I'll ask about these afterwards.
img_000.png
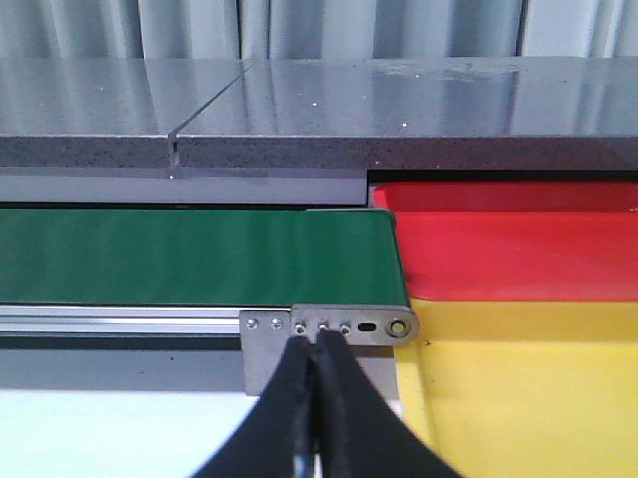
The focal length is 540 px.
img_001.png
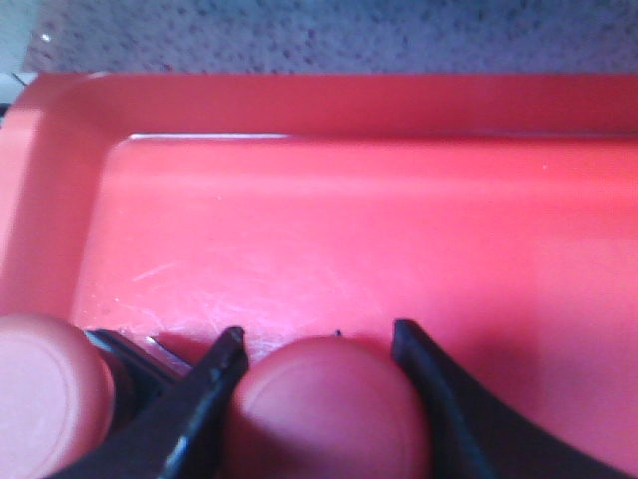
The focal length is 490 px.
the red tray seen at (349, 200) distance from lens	18.7 centimeters
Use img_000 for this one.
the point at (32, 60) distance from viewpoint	115.4 centimeters
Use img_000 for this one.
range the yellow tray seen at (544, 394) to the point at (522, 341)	5.6 centimeters
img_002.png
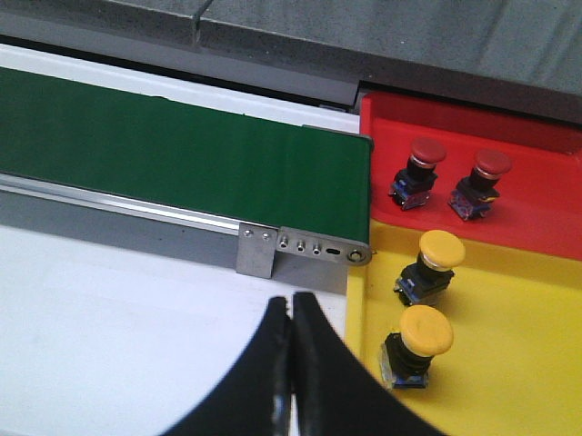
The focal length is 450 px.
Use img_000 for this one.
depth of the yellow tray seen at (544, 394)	36.5 centimeters
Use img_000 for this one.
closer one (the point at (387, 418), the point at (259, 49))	the point at (387, 418)
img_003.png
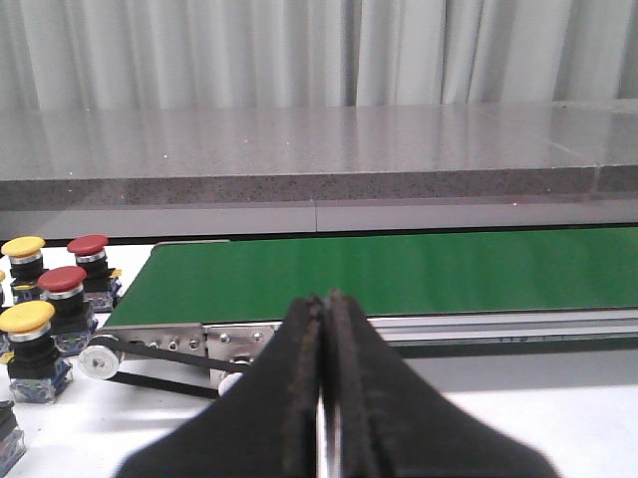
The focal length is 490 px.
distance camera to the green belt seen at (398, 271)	43.5 centimeters
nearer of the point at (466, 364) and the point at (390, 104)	the point at (466, 364)
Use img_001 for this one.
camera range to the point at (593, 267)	17.2 centimeters
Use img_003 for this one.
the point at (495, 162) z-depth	67.9 centimeters
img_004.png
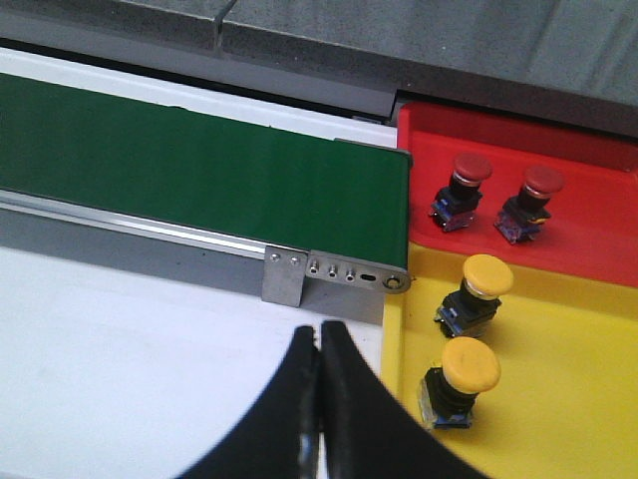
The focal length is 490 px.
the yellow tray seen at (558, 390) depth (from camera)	39.0 centimeters
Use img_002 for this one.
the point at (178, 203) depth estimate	37.6 centimeters
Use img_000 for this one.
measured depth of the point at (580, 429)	33.9 centimeters
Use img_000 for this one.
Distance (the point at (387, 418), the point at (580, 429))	31.2 centimeters
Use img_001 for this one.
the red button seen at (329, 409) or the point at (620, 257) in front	the red button seen at (329, 409)
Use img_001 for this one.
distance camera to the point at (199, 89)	17.0 centimeters
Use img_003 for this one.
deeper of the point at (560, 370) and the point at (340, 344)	the point at (560, 370)
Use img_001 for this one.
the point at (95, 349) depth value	10.2 centimeters
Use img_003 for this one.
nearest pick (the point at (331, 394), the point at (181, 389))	the point at (331, 394)
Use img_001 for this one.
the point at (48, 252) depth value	17.6 centimeters
